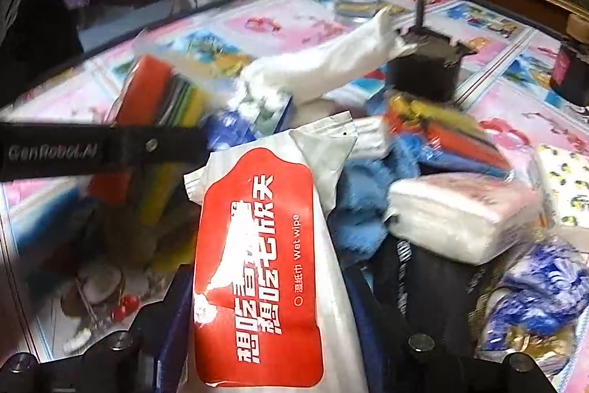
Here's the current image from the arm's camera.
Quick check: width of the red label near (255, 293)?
3.7 cm
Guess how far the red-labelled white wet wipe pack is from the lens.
8.5 cm
